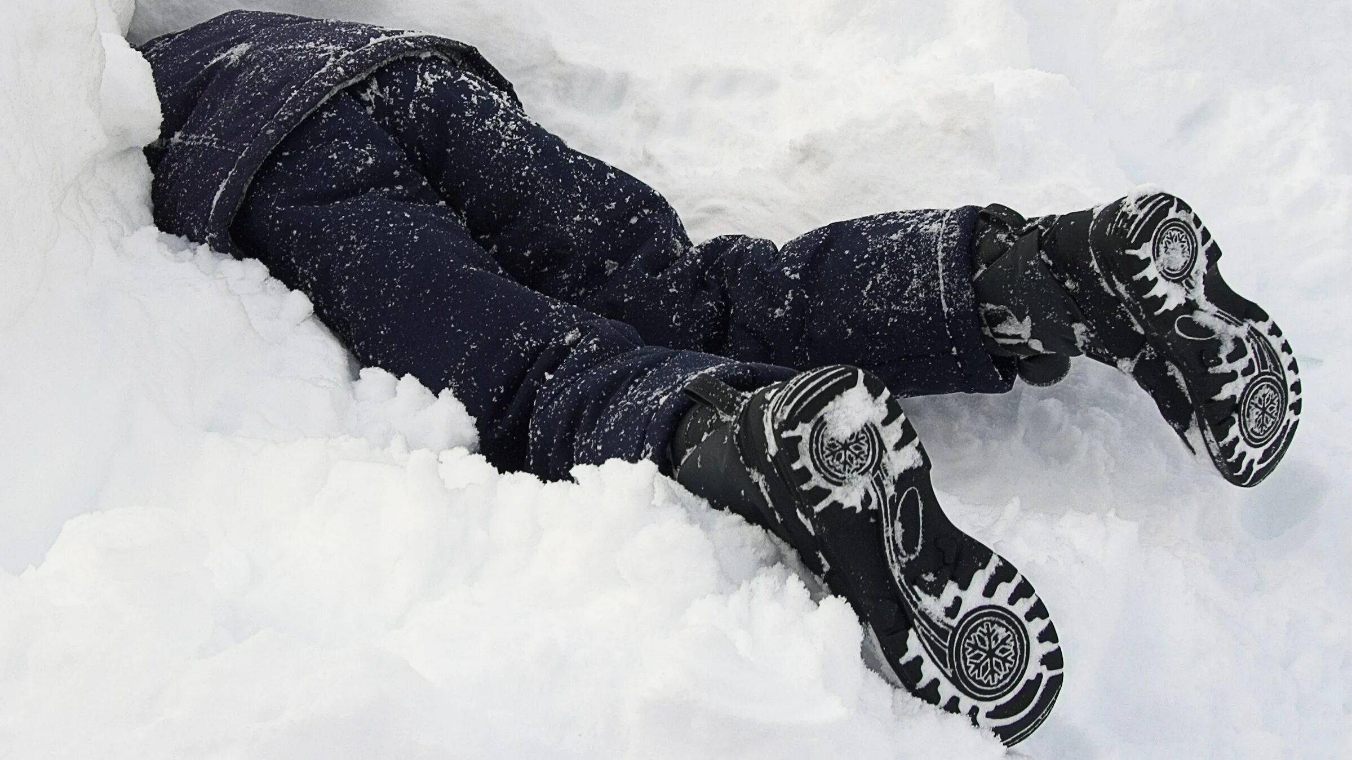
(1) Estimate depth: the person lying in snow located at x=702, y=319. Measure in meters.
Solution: The person lying in snow located at x=702, y=319 has a depth from the camera of 1.023 m.
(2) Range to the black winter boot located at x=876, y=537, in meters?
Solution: The range from the camera to the black winter boot located at x=876, y=537 is 0.765 m.
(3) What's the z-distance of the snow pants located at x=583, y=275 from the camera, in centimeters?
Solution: Relative to the camera, the snow pants located at x=583, y=275 sits at a depth of 103.2 cm.
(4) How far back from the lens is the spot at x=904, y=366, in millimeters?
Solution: In this image, the depth of the spot at x=904, y=366 is roughly 985 mm.
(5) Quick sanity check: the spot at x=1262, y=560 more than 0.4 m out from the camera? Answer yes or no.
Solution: Yes
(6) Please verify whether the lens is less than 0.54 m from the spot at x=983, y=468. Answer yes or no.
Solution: No
